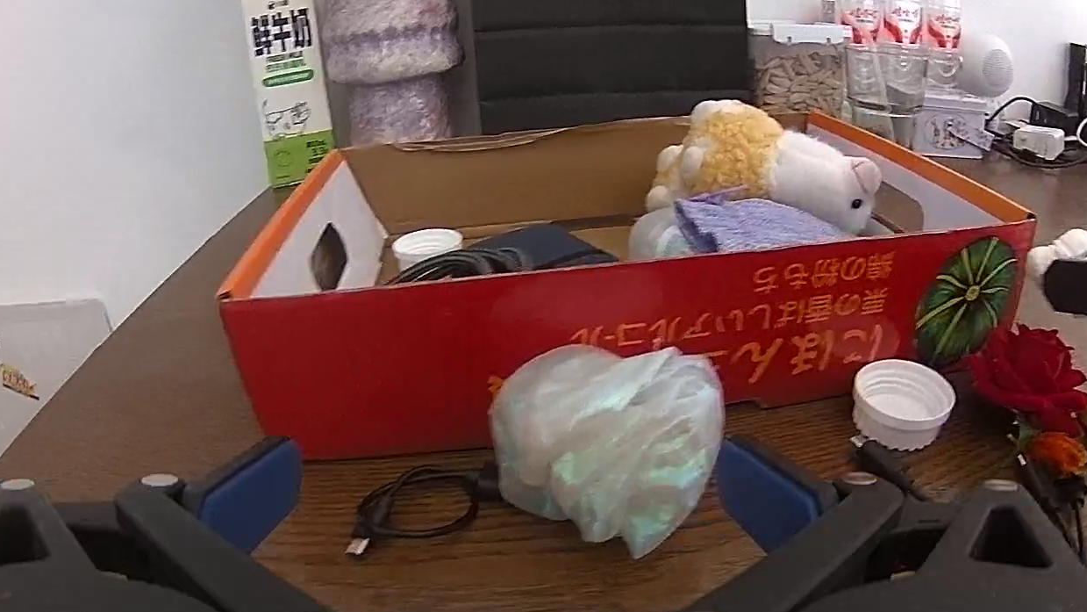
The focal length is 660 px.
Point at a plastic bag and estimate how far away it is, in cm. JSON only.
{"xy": [604, 442], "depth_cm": 16.8}
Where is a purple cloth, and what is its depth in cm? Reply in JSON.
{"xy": [717, 224], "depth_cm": 27.4}
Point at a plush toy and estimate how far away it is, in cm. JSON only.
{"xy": [732, 148], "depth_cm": 32.1}
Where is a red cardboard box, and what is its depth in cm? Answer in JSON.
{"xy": [351, 366], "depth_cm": 21.5}
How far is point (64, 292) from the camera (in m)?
0.810
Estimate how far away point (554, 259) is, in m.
0.313
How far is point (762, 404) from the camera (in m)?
0.238
